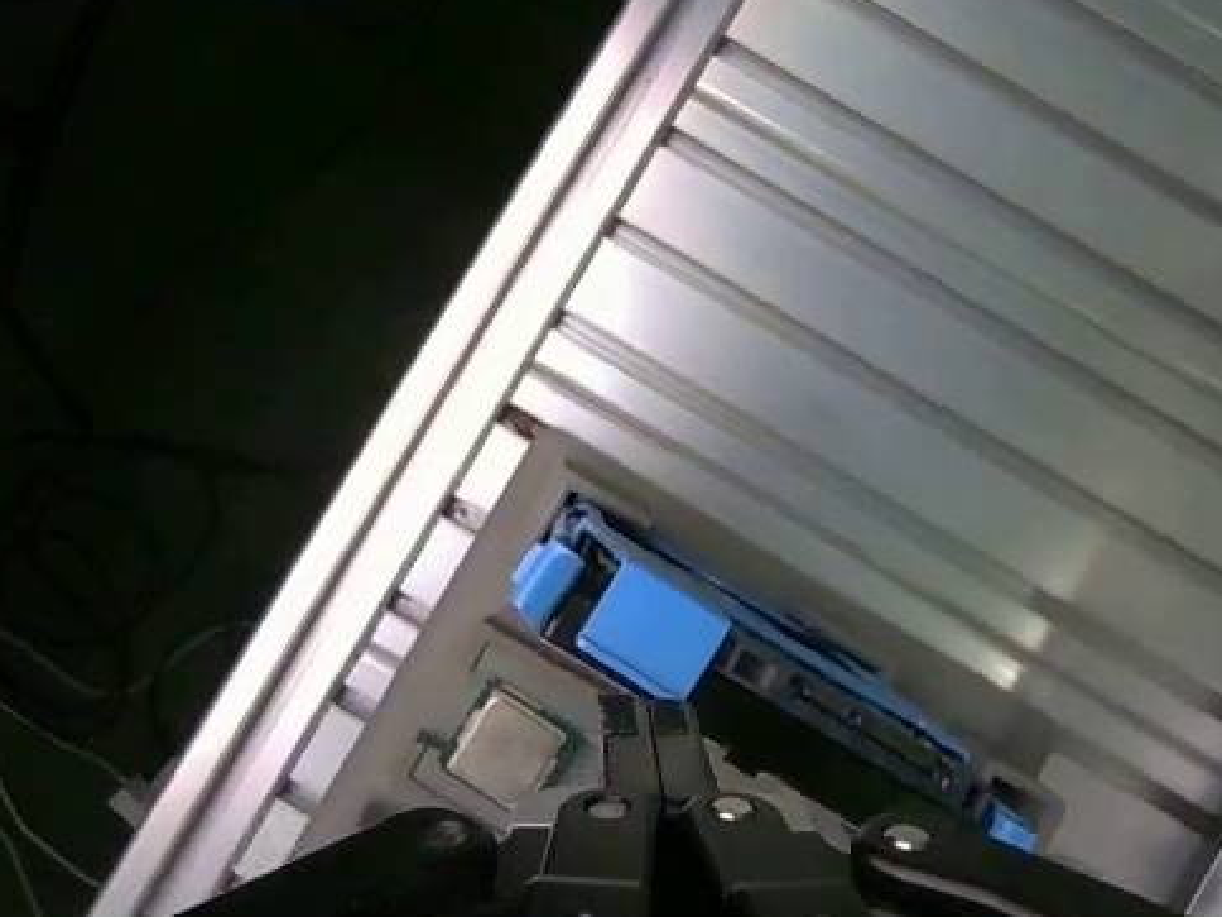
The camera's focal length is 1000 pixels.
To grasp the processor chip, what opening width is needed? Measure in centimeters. 3.5 centimetres.
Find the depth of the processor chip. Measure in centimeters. 34.3 centimetres.
